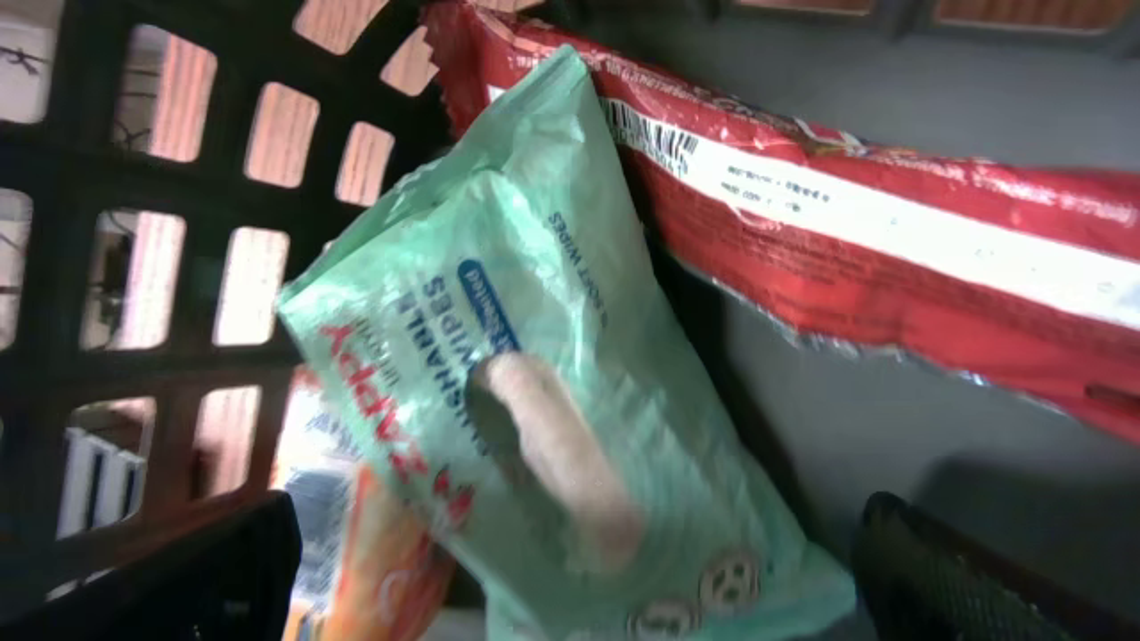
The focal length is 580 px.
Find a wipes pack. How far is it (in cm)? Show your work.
Location: (481, 321)
Edges: (396, 490), (686, 340)
Apparent size = sqrt((686 - 396)**2 + (490 - 340)**2) = 326 px
Actual size ~ 6.3 cm
Depth = focal length * actual size / apparent size = 580 * 6.3 / 326 = 11.2 cm
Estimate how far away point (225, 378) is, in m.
0.124
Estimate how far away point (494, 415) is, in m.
0.104
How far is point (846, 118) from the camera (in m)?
0.122
